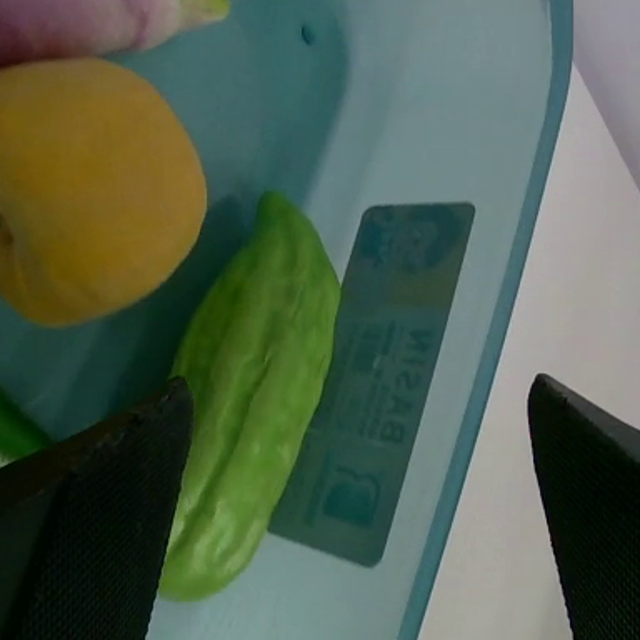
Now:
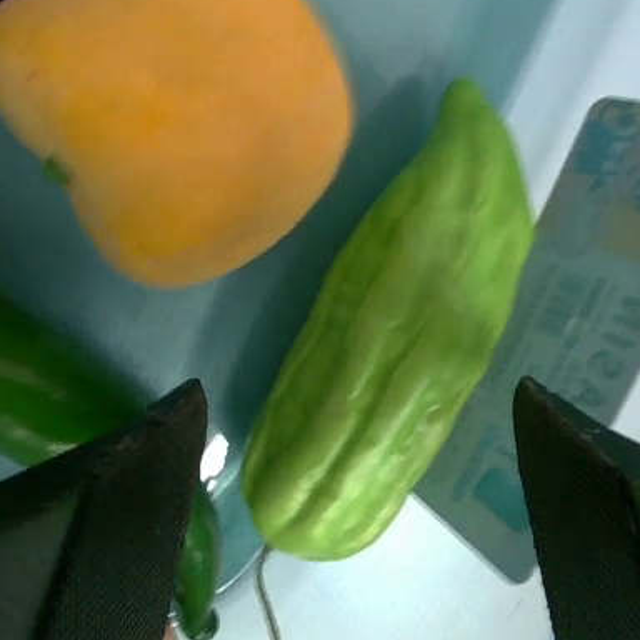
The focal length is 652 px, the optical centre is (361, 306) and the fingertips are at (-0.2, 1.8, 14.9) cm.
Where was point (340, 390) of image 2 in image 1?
[210, 418]
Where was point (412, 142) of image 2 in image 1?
[236, 240]
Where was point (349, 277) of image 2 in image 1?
[204, 331]
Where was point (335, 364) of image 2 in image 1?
[203, 397]
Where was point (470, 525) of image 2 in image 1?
[324, 538]
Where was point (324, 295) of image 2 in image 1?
[184, 348]
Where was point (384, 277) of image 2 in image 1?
[235, 325]
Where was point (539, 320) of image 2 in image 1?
[352, 364]
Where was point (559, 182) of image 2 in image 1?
[350, 266]
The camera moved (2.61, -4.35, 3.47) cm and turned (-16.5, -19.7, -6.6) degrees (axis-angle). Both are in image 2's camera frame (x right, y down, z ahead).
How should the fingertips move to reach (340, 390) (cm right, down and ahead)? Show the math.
In image 1: (210, 418)
Lens distortion: small
With the camera's turn undone = (210, 418) rotated by (16.5, 19.7, 6.6) degrees = (438, 222)
Parallax in y = 222 - 390 = -168 px
Pixels from centre = 222 - 306 = -84 px
Depth = (focal length · move down - pixels from centre · move ahead) / parallax = (652 · (-4.35) - (-84) · 3.47) / (-168) = (-2836.2 - (-291.48)) / (-168) = -2544.72 / (-168) = 15.1 cm
Right of the camera = (x - centre x) · depth / focal length = (340 - 361) · 15.1 / 652 = -0.5 cm
Down from the camera = (y - centre y) · depth / focal length = (390 - 306) · 15.1 / 652 = 1.9 cm
From the fingertips = (right, down, depth) - fingertips = (-0.5, 1.9, 15.1) - (-0.2, 1.8, 14.9) = (-0.3, 0.1, 0.2) cm
Between the fingers? yes
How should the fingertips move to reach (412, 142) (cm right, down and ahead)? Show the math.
In image 1: (236, 240)
Lens distortion: small
With the camera's turn undone = (236, 240) rotated by (16.5, 19.7, 6.6) degrees = (483, 36)
Parallax in y = 36 - 142 = -106 px
Pixels from centre = 36 - 306 = -270 px
Depth = (focal length · move down - pixels from centre · move ahead) / parallax = (652 · (-4.35) - (-270) · 3.47) / (-106) = (-2836.2 - (-936.9)) / (-106) = -1899.3 / (-106) = 17.9 cm
Right of the camera = (x - centre x) · depth / focal length = (412 - 361) · 17.9 / 652 = 1.4 cm
Down from the camera = (y - centre y) · depth / focal length = (142 - 306) · 17.9 / 652 = -4.5 cm
From the fingertips = (right, down, depth) - fingertips = (1.4, -4.5, 17.9) - (-0.2, 1.8, 14.9) = (1.6, -6.3, 3.0) cm
Between the fingers? no
